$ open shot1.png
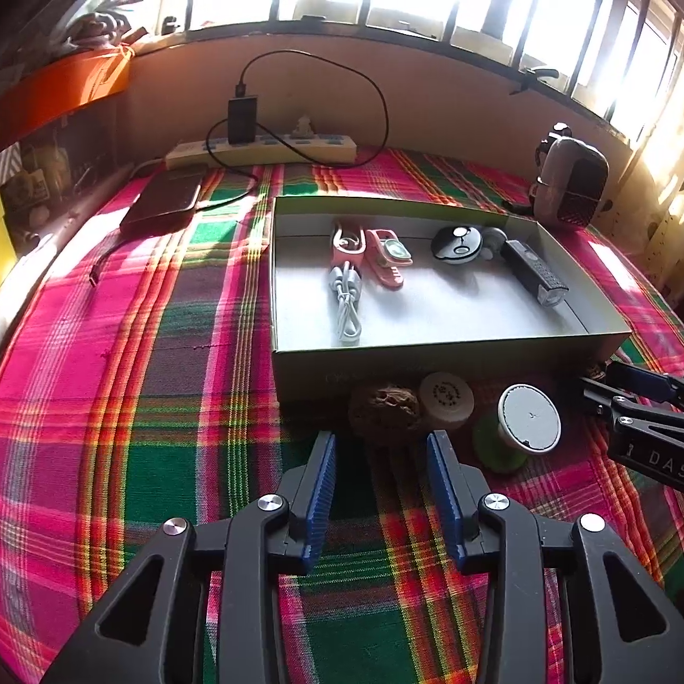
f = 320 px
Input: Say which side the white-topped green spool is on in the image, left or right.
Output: right
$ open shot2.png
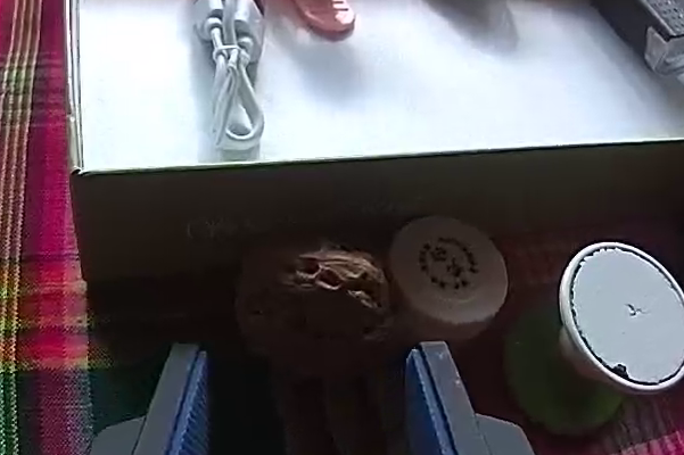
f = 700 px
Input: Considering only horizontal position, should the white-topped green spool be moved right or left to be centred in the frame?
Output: left
